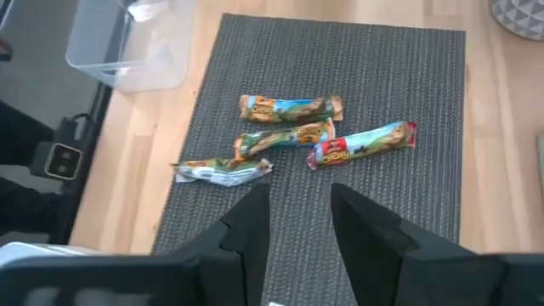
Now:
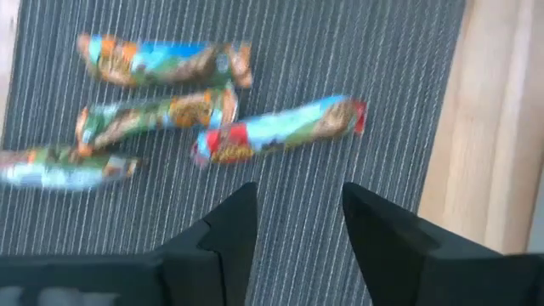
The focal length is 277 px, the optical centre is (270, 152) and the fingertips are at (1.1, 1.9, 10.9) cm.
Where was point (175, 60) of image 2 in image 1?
[300, 105]
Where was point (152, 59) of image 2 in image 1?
[285, 105]
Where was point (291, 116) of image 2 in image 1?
[370, 133]
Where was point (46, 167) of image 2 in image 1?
[215, 168]
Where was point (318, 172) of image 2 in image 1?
[388, 171]
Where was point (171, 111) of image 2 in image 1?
[298, 133]
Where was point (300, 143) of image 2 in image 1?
[377, 150]
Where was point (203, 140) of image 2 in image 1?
[319, 147]
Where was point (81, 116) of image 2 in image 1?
[239, 138]
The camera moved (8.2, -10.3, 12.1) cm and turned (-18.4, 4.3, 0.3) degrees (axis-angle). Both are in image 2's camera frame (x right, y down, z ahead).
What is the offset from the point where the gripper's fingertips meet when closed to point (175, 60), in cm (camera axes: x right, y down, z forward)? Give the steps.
Same point in image 1: (300, 105)
Lens distortion: small
Corrected for the turn = (300, 105) rotated by (18.4, -4.3, -0.3) degrees = (281, 5)
Disparity in x = 281 - 175 = 106 px
Pixels from centre = 281 - 270 = 11 px
Depth = (focal length * move right - pixels from centre * move ahead) / disparity = (277 * 8.2 - 11 * 12.1) / 106 = (2271.4 - 133.1) / 106 = 2138.3 / 106 = 20.2 cm
Right of the camera = (x - centre x) * depth / focal length = (175 - 270) * 20.2 / 277 = -6.9 cm
Down from the camera = (y - centre y) * depth / focal length = (60 - 152) * 20.2 / 277 = -6.7 cm
From the fingertips = (right, down, depth) - fingertips = (-6.9, -6.7, 20.2) - (1.1, 1.9, 10.9) = (-8.0, -8.6, 9.3) cm
Between the fingers? no
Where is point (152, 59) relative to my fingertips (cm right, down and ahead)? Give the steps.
Same point in image 1: (285, 105)
Lens distortion: small
Corrected for the turn = (285, 105) rotated by (18.4, -4.3, -0.3) degrees = (264, 5)
Disparity in x = 264 - 152 = 112 px
Pixels from centre = 264 - 270 = -6 px
Depth = (focal length * move right - pixels from centre * move ahead) / disparity = (277 * 8.2 - (-6) * 12.1) / 112 = (2271.4 - (-72.6)) / 112 = 2344 / 112 = 20.9 cm
Right of the camera = (x - centre x) * depth / focal length = (152 - 270) * 20.9 / 277 = -8.9 cm
Down from the camera = (y - centre y) * depth / focal length = (59 - 152) * 20.9 / 277 = -7.0 cm
From the fingertips = (right, down, depth) - fingertips = (-8.9, -7.0, 20.9) - (1.1, 1.9, 10.9) = (-10.0, -8.9, 10.0) cm
Between the fingers? no
